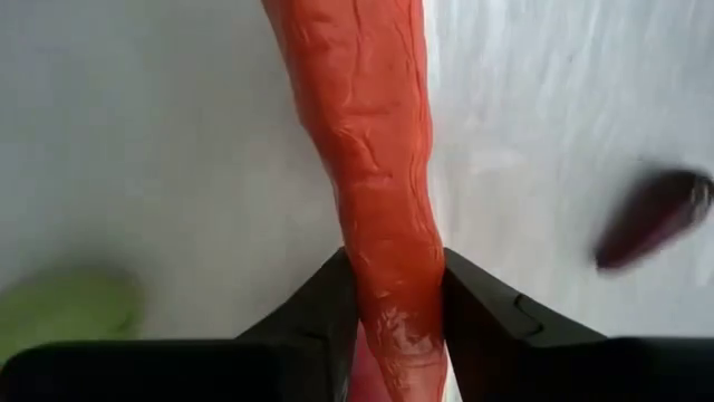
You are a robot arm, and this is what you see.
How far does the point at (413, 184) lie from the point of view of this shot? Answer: 83 mm
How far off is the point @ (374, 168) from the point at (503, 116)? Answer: 95 mm
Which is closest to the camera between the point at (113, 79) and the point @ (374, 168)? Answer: the point @ (374, 168)
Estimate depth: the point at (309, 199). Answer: 156 mm
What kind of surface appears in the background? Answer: A pale grey, slightly shiny surface
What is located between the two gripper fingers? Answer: A long, wrinkled, orange-red object is between the gripper fingers.
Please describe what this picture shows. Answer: A close-up view shows a long, orange-red object between the dark fingers of a gripper above a pale grey surface, with a blurred green object at the lower left and a dark red object at the right.
